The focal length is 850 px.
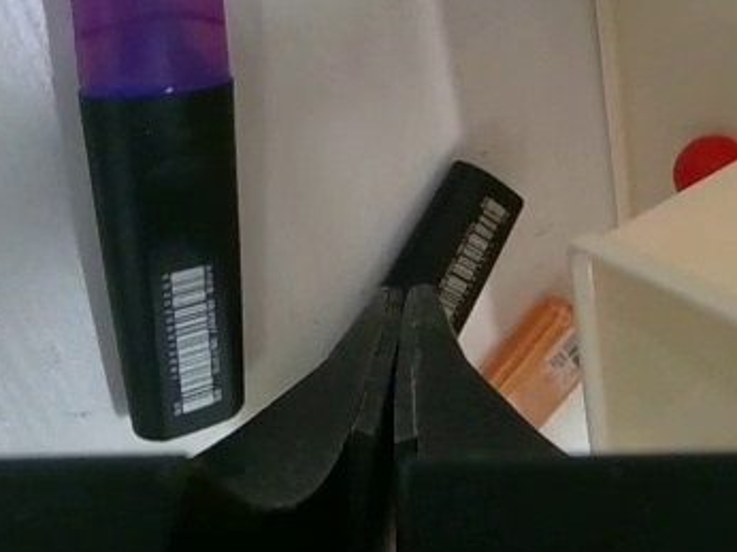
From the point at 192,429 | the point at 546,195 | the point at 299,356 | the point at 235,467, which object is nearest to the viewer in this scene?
the point at 235,467

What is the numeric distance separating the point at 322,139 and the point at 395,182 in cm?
2.3

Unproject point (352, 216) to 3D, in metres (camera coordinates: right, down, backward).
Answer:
(-0.003, -0.014, -0.196)

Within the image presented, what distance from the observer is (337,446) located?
0.266ft

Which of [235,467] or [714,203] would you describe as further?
[714,203]

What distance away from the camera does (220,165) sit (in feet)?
0.52

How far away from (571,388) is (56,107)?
0.513 feet

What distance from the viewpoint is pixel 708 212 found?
121mm

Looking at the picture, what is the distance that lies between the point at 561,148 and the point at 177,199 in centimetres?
11.1

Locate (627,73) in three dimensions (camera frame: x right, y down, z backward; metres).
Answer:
(0.068, -0.053, -0.214)

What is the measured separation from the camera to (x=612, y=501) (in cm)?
3.3

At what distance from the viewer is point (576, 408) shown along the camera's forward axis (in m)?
0.27

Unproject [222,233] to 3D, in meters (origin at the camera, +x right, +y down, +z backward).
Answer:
(-0.028, -0.008, -0.166)

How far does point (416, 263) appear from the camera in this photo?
0.20 metres

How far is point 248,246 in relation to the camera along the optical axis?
0.18 meters

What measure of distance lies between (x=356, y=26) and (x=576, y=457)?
15.7 centimetres

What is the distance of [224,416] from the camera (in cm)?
18.4

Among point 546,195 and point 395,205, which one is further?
point 546,195

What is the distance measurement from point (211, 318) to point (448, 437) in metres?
0.10

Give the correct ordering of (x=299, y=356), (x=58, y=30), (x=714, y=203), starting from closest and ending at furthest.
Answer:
(x=714, y=203), (x=58, y=30), (x=299, y=356)

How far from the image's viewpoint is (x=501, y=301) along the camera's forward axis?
232mm

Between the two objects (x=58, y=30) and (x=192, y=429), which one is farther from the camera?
(x=192, y=429)

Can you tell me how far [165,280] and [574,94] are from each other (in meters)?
0.12
